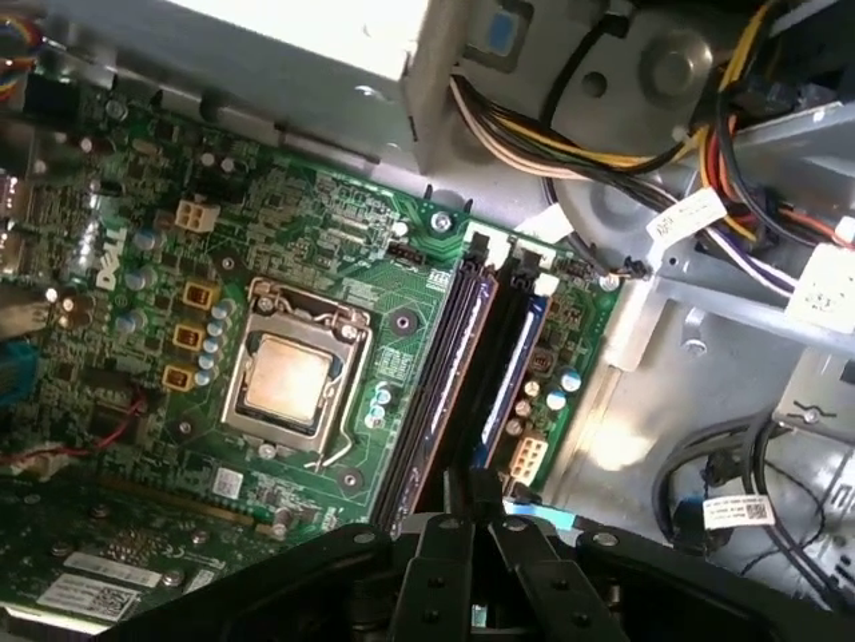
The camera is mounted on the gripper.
[INFO] the processor socket grasp width: 0.051 meters
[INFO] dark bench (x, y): dark bench not visible
